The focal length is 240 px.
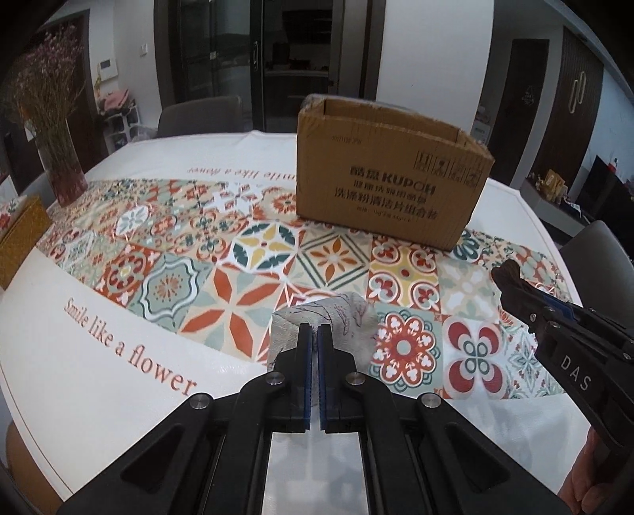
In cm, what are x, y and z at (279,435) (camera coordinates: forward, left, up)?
(16.3, 2.8, -13.5)

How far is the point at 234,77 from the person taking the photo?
121.5 centimetres

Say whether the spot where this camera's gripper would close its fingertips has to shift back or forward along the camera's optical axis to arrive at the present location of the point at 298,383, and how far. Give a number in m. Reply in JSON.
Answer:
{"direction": "back", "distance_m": 0.048}

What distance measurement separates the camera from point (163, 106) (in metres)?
1.283

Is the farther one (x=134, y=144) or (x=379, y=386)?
(x=134, y=144)

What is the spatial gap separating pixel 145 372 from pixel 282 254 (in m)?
0.209

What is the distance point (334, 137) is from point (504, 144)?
10.631 ft

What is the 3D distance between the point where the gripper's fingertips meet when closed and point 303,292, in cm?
13.0

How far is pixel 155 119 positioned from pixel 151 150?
1.355 metres

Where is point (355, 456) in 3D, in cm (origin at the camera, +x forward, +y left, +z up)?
(15.2, -3.3, -15.1)

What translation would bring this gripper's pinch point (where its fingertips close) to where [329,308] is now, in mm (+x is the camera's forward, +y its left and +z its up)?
(11, -9, 12)

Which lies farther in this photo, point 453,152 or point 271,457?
point 453,152

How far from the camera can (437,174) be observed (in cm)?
23.2

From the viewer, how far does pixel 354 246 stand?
30.8 cm

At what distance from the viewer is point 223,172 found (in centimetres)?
44.0

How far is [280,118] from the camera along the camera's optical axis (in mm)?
2943

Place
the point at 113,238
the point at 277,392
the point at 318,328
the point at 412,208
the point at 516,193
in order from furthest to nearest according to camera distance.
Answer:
the point at 516,193 > the point at 113,238 > the point at 412,208 > the point at 318,328 > the point at 277,392

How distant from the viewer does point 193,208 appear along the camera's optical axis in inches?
14.07

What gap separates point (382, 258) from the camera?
29.5 centimetres

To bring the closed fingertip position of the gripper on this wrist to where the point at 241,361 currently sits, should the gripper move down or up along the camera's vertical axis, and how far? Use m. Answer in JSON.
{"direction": "down", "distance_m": 0.049}

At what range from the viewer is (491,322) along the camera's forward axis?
0.235 metres

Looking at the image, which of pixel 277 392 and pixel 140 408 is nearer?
pixel 277 392

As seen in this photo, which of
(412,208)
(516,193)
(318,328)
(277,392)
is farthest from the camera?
(516,193)

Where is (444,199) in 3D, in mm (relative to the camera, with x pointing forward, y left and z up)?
(251, -154, 83)

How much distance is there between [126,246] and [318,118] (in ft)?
1.087

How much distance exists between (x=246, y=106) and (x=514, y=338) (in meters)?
1.802

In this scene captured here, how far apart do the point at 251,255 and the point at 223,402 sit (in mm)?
234
